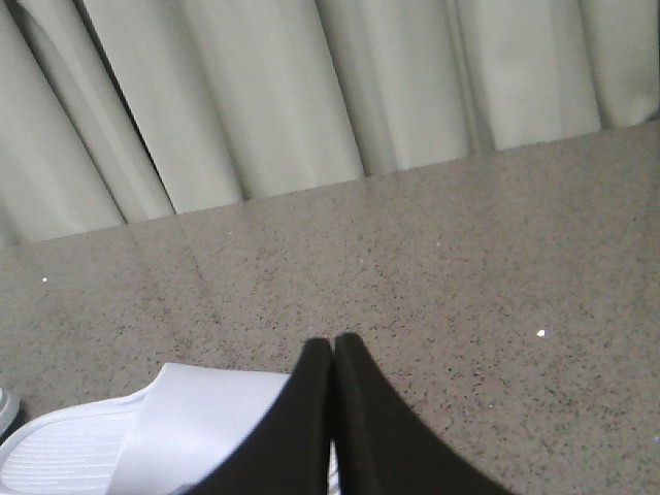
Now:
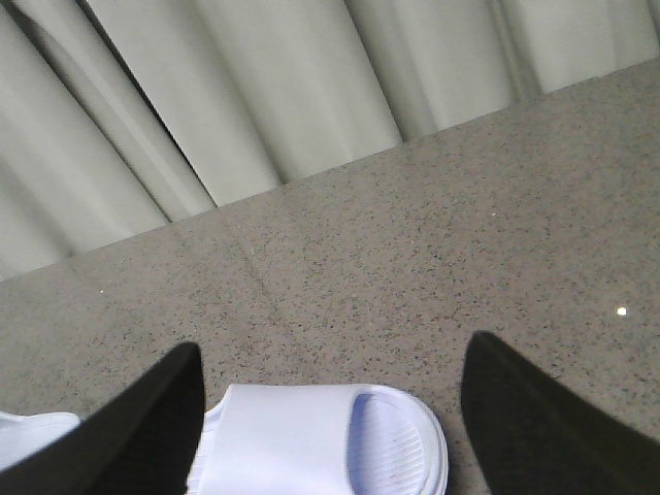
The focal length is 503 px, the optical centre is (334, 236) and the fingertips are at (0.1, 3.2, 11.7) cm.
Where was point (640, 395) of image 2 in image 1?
[548, 404]
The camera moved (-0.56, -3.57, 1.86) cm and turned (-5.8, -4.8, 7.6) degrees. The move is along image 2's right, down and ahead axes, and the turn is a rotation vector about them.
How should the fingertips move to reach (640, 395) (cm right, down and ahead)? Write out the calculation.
Same point in image 1: (548, 404)
Lens distortion: small
With the camera's turn undone = (548, 404) rotated by (5.8, 4.8, -7.6) degrees = (611, 322)
Shift in y = 322 - 395 = -73 px
Pixels from centre = 322 - 236 = 86 px
Depth = (focal length * move down - pixels from centre * move ahead) / shift = (503 * (-3.57) - 86 * 1.86) / (-73) = (-1795.71 - 159.96) / (-73) = -1955.67 / (-73) = 26.8 cm
Right of the camera = (x - centre x) * depth / focal length = (640 - 334) * 26.8 / 503 = 16.3 cm
Down from the camera = (y - centre y) * depth / focal length = (395 - 236) * 26.8 / 503 = 8.5 cm
Offset = (right, down, depth) - fingertips = (16.3, 8.5, 26.8) - (0.1, 3.2, 11.7) = (16.2, 5.3, 15.1) cm
Between the fingers? no
